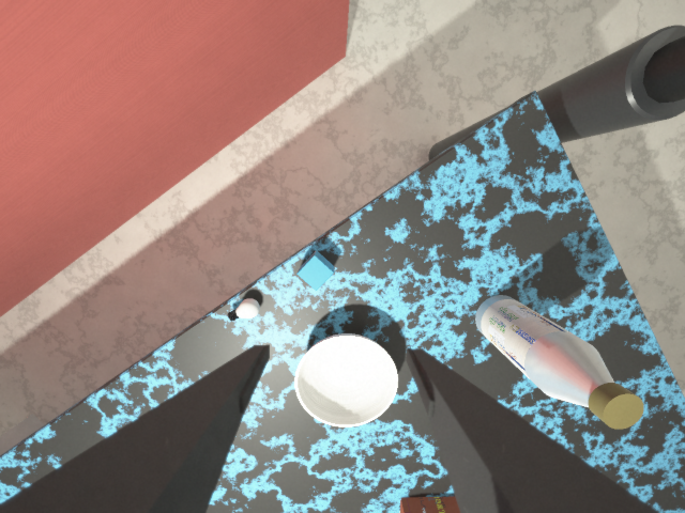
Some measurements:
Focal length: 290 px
The distance between the lens and the bowl at (346, 381) is 0.388 metres.
Measured point to point, the bulb at (245, 310) and the bowl at (346, 381) are 0.163 metres apart.
The cube at (316, 270) lies at a distance from the bottle at (557, 360) of about 0.239 metres.
